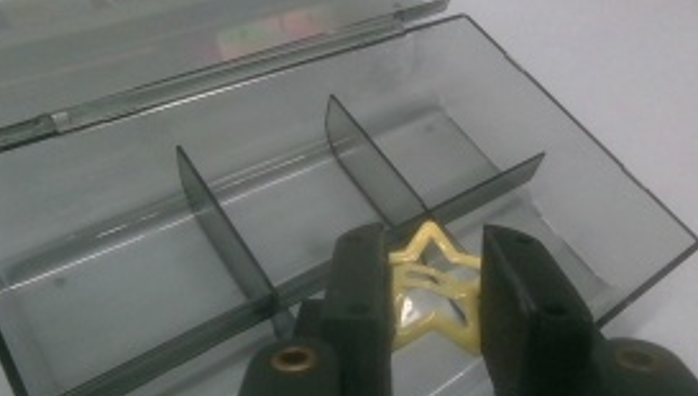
**Question:** How far does the camera sit from the box near <630, 192>? Answer in m. Just the number.
**Answer:** 0.184

**Question:** Is pixel <545, 220> more than 0.5 m from where the picture was taken?
**Answer:** nope

**Question:** Which of pixel <264, 60> and pixel <3, 24> is at the greater distance from the camera?
**Answer:** pixel <3, 24>

**Question:** Depth ordering question: pixel <627, 52> in front of pixel <249, 118> relative to the camera?
**Answer:** nope

